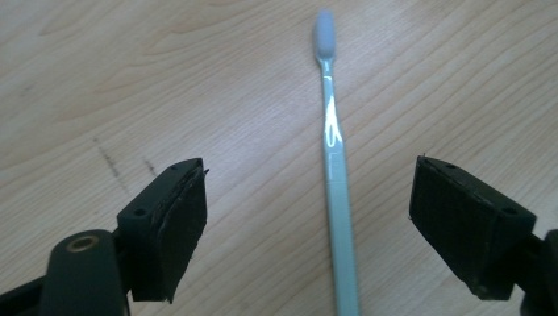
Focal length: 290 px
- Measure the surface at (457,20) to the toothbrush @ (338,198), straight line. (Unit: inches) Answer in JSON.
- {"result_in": 5.3}
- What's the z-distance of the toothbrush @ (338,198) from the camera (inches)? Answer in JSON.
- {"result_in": 6.7}
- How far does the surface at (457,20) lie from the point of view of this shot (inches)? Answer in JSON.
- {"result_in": 7.0}
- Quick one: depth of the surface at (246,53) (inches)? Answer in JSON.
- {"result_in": 7.2}
